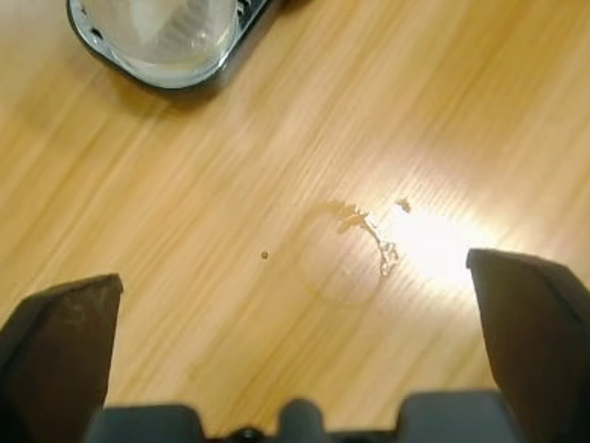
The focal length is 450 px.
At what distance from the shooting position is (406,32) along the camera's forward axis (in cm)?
27.8

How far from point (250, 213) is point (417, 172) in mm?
96

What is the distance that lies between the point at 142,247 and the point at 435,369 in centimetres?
17.2

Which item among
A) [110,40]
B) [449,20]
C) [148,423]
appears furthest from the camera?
[449,20]

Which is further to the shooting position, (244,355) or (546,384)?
(244,355)

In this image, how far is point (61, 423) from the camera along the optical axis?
3.24 inches

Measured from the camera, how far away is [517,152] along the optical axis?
0.882ft

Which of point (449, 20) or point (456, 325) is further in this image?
point (449, 20)

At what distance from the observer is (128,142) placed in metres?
0.25

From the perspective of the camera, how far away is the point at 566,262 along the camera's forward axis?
258 millimetres

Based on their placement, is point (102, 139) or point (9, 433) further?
point (102, 139)

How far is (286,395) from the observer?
22.9cm

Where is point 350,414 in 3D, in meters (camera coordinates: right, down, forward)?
(0.030, 0.103, 0.230)

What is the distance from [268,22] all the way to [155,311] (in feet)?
0.53

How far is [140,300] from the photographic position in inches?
9.22

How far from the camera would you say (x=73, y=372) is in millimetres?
90

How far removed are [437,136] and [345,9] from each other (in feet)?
0.28

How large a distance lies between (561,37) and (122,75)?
0.810 feet

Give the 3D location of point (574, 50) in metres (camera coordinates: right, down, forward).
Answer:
(0.162, -0.097, 0.285)

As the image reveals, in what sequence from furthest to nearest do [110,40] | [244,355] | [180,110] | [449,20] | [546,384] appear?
1. [449,20]
2. [180,110]
3. [244,355]
4. [110,40]
5. [546,384]

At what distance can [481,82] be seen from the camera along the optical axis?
0.28 m

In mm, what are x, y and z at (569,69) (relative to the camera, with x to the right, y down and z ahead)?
(158, -86, 282)

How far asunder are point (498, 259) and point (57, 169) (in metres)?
0.22
